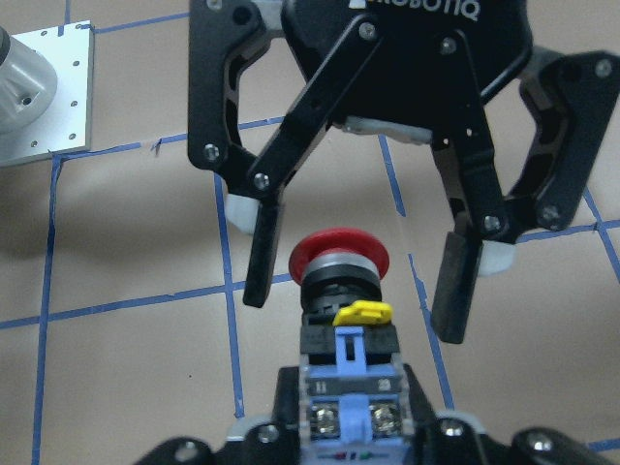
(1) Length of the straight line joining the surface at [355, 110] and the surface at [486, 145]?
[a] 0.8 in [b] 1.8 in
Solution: b
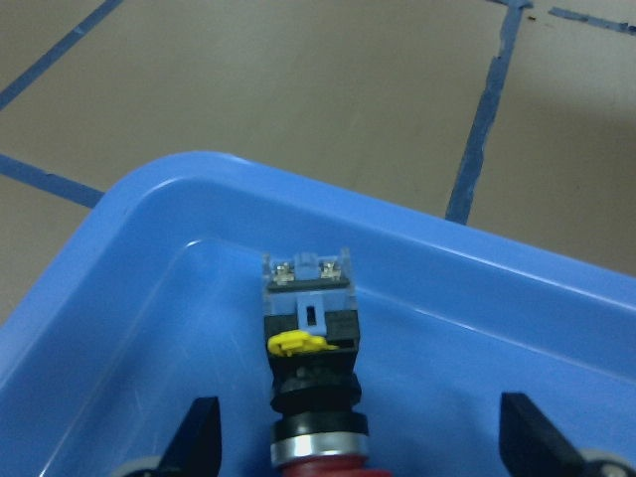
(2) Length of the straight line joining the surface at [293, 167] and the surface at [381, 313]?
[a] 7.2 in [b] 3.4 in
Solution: b
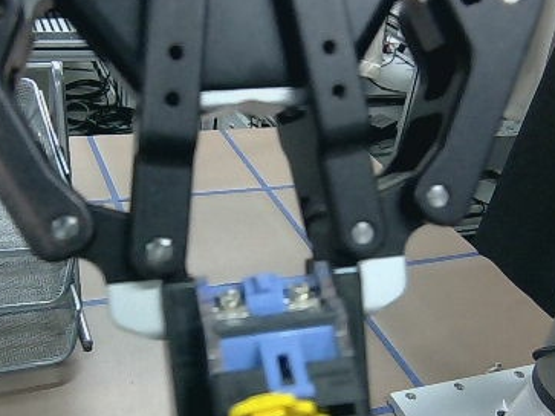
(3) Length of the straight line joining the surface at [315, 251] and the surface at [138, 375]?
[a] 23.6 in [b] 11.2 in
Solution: a
